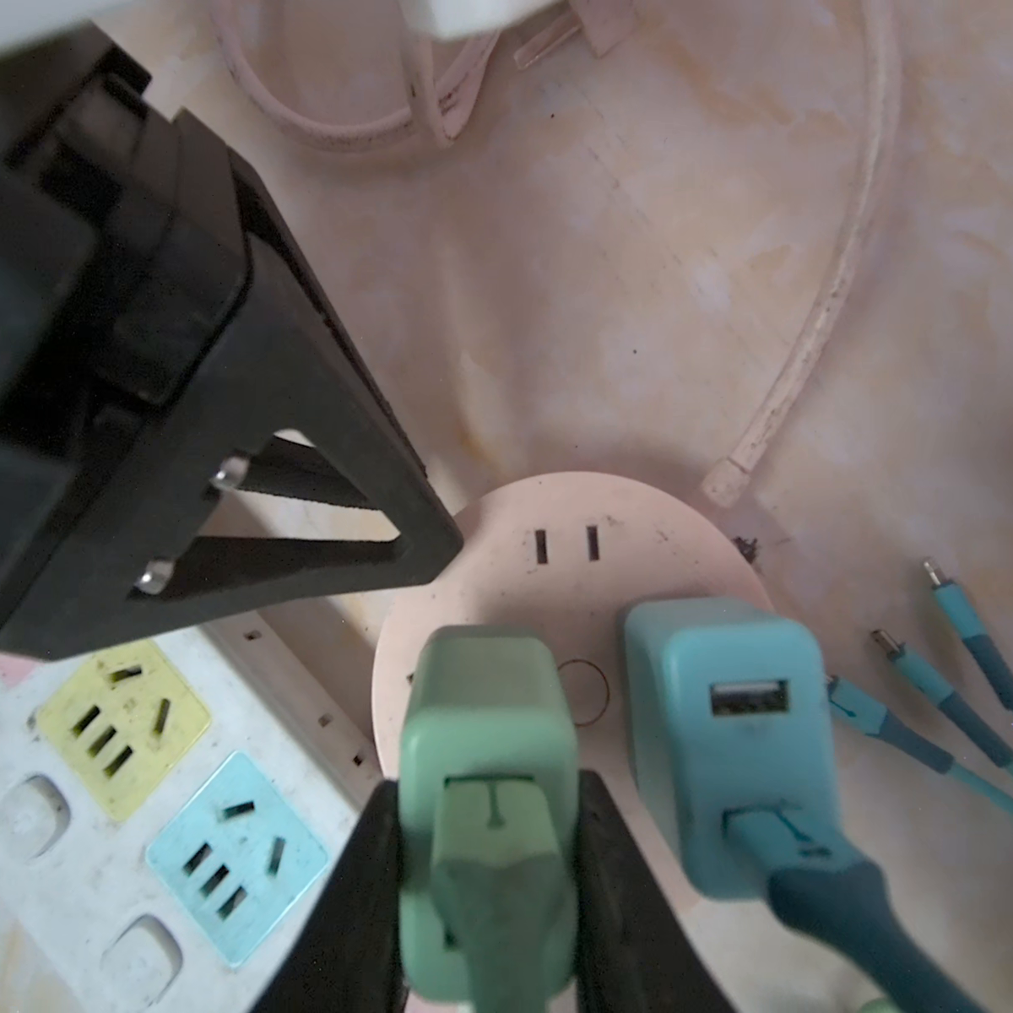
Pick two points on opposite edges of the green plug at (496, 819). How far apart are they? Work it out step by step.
Actual size: about 2.5 cm
Edges: (399, 819), (576, 819)
Apparent size = 576 - 399 = 177 px
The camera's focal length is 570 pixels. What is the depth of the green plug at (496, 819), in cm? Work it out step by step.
Depth = focal length * actual size / apparent size = 570 * 2.5 / 177 = 8.1 cm
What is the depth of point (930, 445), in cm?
16.5
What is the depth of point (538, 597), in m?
0.14
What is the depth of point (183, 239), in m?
0.06
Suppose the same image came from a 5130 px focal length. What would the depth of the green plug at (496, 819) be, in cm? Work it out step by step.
Depth = focal length * actual size / apparent size = 5130 * 2.5 / 177 = 72.5 cm
